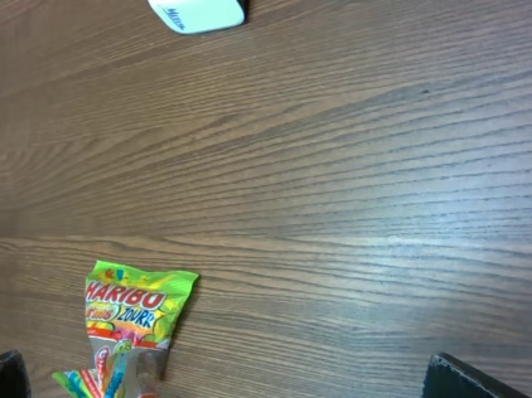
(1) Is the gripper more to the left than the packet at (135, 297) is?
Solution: No.
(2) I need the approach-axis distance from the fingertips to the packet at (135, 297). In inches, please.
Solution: Roughly 10.3 in.
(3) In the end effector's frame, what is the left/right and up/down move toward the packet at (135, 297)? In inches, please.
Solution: Left 3.5 in; down 6.3 in.
